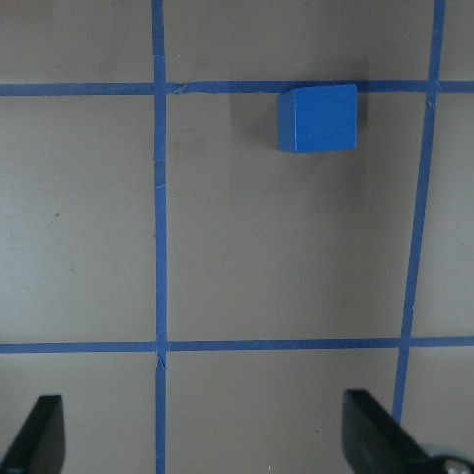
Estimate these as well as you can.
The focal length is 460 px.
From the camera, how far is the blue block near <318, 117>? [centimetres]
Its depth is about 35.4 cm.

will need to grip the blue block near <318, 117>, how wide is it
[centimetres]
My estimate is 6.6 cm.

